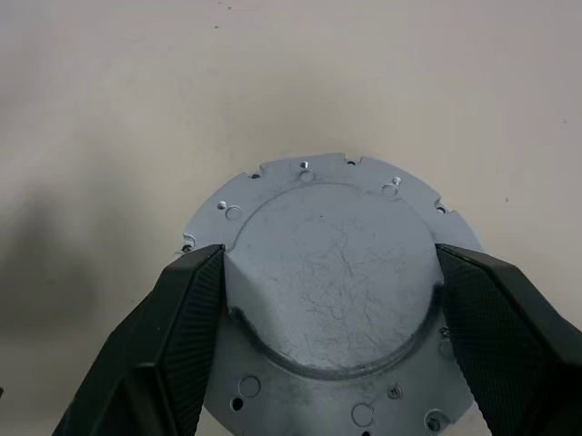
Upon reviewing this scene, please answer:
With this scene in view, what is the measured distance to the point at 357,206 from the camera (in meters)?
0.101

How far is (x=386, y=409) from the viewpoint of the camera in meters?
0.079

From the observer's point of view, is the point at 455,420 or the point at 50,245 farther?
the point at 50,245

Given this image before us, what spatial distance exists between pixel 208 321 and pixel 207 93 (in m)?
0.125

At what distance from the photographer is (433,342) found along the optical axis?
0.285ft

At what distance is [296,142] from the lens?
159 mm

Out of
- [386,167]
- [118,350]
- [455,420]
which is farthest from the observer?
[386,167]

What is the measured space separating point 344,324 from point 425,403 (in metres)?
0.025

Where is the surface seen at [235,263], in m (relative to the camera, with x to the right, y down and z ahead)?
(-0.014, 0.012, 0.094)

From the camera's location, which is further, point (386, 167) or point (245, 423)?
point (386, 167)

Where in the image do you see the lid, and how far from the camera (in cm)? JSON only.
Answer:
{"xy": [332, 276], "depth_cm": 9.1}

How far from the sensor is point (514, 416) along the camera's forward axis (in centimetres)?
6.3

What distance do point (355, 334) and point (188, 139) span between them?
4.48 inches

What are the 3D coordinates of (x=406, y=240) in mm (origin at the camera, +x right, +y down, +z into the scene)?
(33, 6, 97)

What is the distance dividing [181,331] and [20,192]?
0.406 ft

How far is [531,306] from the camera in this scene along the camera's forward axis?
6.4 cm

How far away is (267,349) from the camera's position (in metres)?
0.084

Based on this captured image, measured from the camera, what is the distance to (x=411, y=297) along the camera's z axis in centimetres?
8.9
